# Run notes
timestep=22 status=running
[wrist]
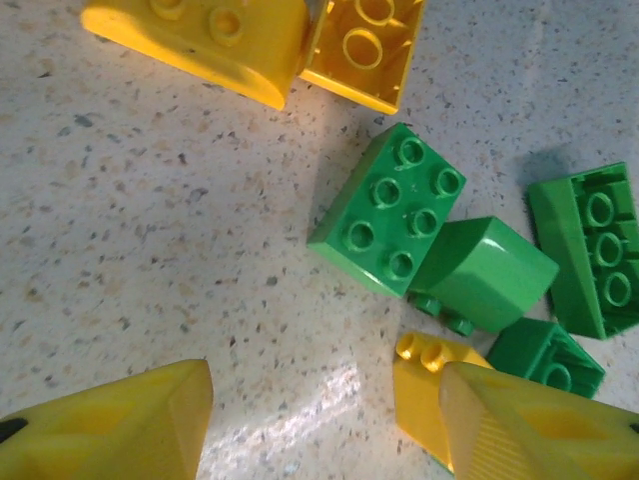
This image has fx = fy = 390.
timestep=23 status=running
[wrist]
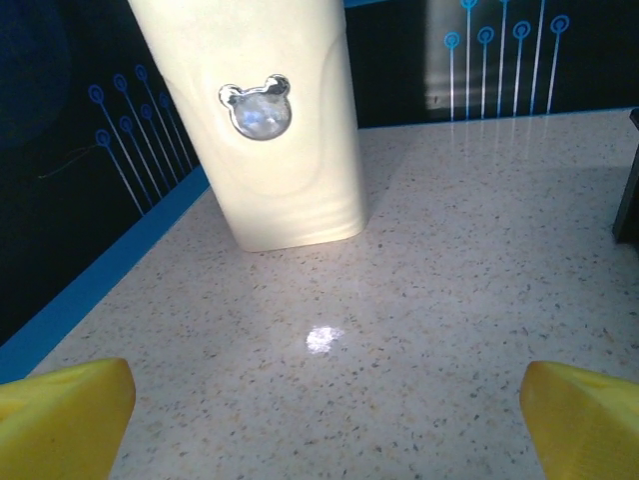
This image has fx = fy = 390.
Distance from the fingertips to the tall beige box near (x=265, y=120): 21 cm.
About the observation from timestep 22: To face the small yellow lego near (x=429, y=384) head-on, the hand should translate 3 cm right and 2 cm down.
